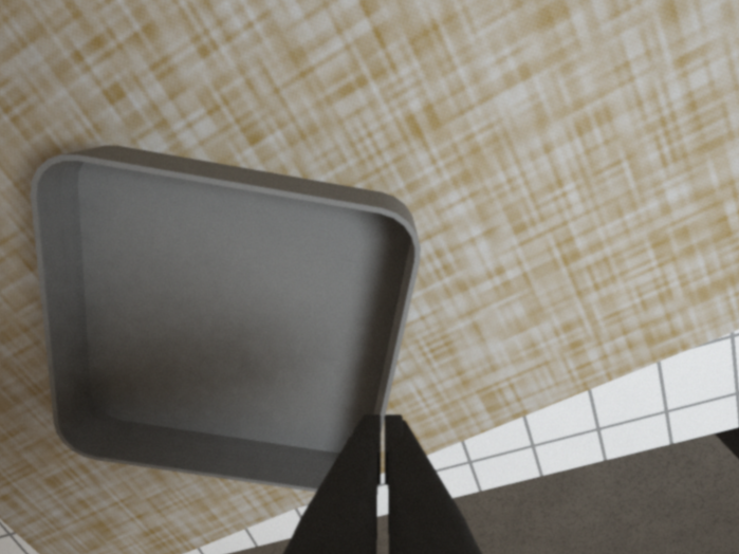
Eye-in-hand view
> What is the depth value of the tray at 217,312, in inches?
Looks like 9.4 in.
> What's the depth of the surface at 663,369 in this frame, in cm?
About 24.9 cm from the camera.
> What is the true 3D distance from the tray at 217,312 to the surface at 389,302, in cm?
I'd say 8.7 cm.
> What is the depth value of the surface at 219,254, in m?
0.226 m.
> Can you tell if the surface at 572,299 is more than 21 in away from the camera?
no
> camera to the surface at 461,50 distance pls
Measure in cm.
Looks like 19.2 cm.
